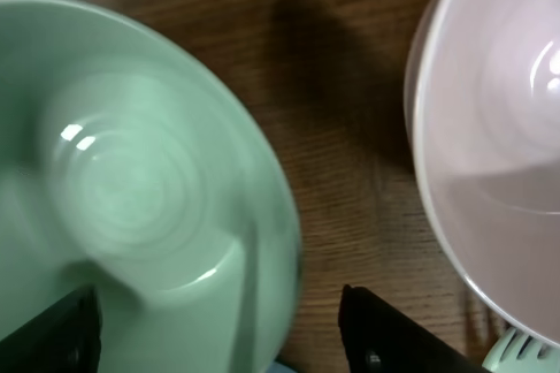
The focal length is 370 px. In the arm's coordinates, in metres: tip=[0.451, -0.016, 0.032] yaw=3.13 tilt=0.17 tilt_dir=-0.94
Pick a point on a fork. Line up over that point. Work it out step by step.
Fork: pixel (521, 355)
Where the gripper would land: (241, 233)
Offset right in the image ≈ 0.099 m
Offset up in the image ≈ -0.040 m
Image right, in the arm's axes = (cos(yaw), sin(yaw)) = (cos(3.13), sin(3.13)) = (-1.000, 0.012)
Image up, in the arm's axes = (-sin(yaw), cos(yaw)) = (-0.012, -1.000)
Move = offset right × image right + offset up × image up = 0.099 × (-1.000, 0.012) + (-0.040) × (-0.012, -1.000) = (-0.099, 0.041) m
Goal = tip + move = (0.451, -0.016) + (-0.099, 0.041) = (0.352, 0.025) m
Length of the move = √((-0.099)² + 0.041²) = 0.107 m
Lined up to begin with (within 0.02 m)? 0.107 ≥ 0.02, so no
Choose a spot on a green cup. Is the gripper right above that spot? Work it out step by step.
Green cup: pixel (74, 169)
Where the gripper would land: (241, 233)
Offset right in the image ≈ -0.061 m
Offset up in the image ≈ 0.019 m
Image right, in the arm's axes = (cos(yaw), sin(yaw)) = (cos(3.13), sin(3.13)) = (-1.000, 0.012)
Image up, in the arm's axes = (-sin(yaw), cos(yaw)) = (-0.012, -1.000)
Move = offset right × image right + offset up × image up = -0.061 × (-1.000, 0.012) + 0.019 × (-0.012, -1.000) = (0.061, -0.020) m
Goal = tip + move = (0.451, -0.016) + (0.061, -0.020) = (0.512, -0.036) m
Length of the move = √(0.061² + (-0.020)²) = 0.064 m
Lined up (within 0.02 m)? 0.064 ≥ 0.02, so no
